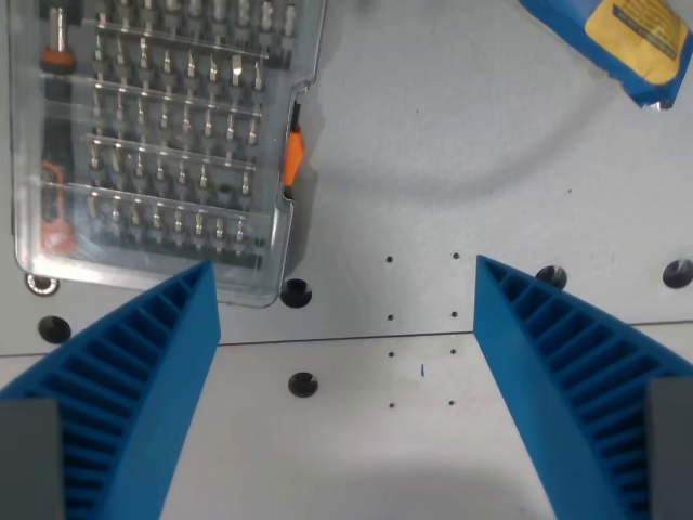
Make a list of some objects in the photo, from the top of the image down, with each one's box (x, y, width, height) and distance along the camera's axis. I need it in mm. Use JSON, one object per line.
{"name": "blue and yellow package", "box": [520, 0, 173, 107], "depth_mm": 285}
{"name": "clear plastic screwdriver bit set", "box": [9, 0, 316, 307], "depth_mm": 306}

